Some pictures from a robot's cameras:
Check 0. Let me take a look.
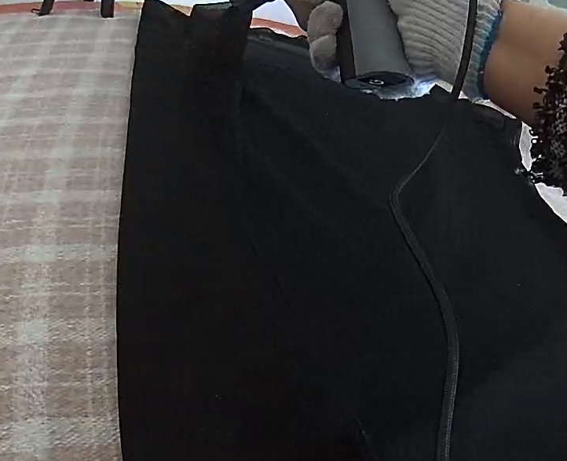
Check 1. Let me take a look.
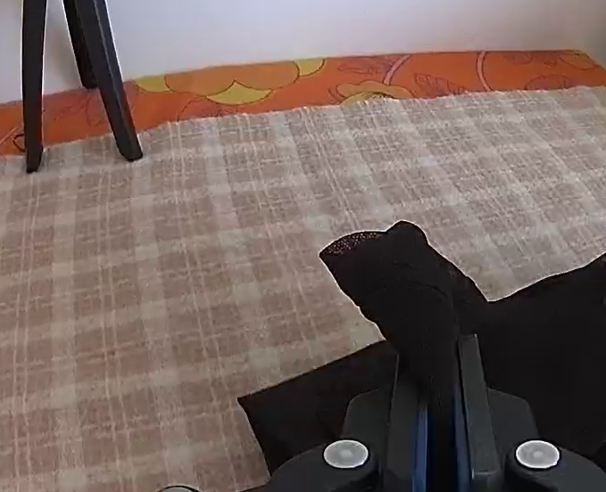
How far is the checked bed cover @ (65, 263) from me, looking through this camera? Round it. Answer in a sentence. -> The distance between the camera and the checked bed cover @ (65, 263) comes out to 28 centimetres.
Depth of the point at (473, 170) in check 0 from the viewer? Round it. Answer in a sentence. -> The range from the camera to the point at (473, 170) in check 0 is 35 centimetres.
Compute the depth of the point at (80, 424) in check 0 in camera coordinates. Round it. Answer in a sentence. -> The depth of the point at (80, 424) in check 0 is 13 centimetres.
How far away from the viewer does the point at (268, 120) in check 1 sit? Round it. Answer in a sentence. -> The point at (268, 120) in check 1 is at a depth of 37 centimetres.
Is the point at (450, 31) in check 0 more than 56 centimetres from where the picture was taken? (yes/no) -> No.
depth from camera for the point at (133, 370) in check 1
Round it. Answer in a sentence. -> Along the camera's viewing axis, the point at (133, 370) in check 1 is 24 centimetres out.
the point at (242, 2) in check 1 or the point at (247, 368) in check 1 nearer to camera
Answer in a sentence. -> Weighing the point at (242, 2) in check 1 against the point at (247, 368) in check 1 for camera distance, the nearer is the point at (247, 368) in check 1.
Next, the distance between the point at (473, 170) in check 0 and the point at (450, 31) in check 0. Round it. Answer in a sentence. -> The 3D distance between the point at (473, 170) in check 0 and the point at (450, 31) in check 0 comes to 15 centimetres.
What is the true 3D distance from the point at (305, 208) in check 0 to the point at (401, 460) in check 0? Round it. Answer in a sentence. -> Going straight from the point at (305, 208) in check 0 to the point at (401, 460) in check 0 covers 13 centimetres.
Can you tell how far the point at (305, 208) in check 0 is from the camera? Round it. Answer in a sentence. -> The distance between the lens and the point at (305, 208) in check 0 is 24 centimetres.
